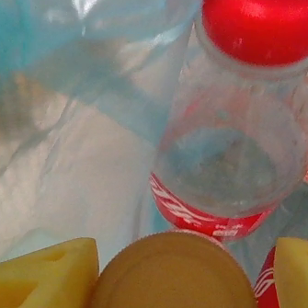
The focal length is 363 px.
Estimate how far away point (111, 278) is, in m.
0.079
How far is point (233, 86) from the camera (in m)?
0.094
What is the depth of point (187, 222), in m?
0.142
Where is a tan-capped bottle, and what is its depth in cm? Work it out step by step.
Location: (171, 291)
Edges: (96, 283), (250, 283)
Size in pixels = 250 - 96 = 154 px
Physical size ~ 3.4 cm
Depth = focal length * physical size / size in pixels = 363 * 3.4 / 154 = 8.0 cm
